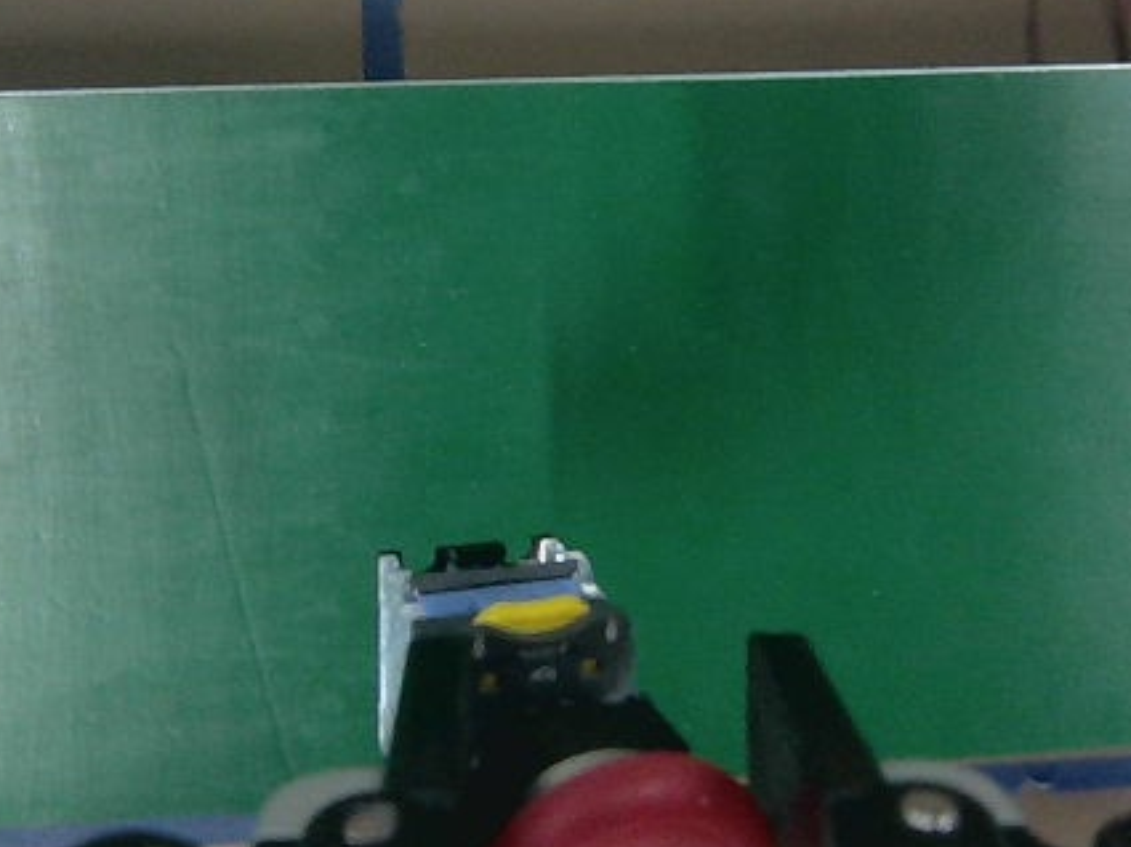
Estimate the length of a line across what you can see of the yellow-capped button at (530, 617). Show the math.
Physical size ≈ 1.5 cm
Edges: (475, 624), (585, 611)
Apparent size = √((585 − 475)² + (624 − 611)²) = 111 px
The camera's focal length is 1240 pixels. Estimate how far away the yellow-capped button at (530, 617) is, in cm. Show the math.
Depth = focal length × physical size ÷ apparent size = 1240 × 1.5 ÷ 111 = 16.8 cm
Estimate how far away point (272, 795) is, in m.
0.256
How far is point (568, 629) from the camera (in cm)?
16.4
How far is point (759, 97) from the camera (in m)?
0.248
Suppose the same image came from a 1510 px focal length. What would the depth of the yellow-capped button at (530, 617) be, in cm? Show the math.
Depth = focal length × physical size ÷ apparent size = 1510 × 1.5 ÷ 111 = 20.4 cm
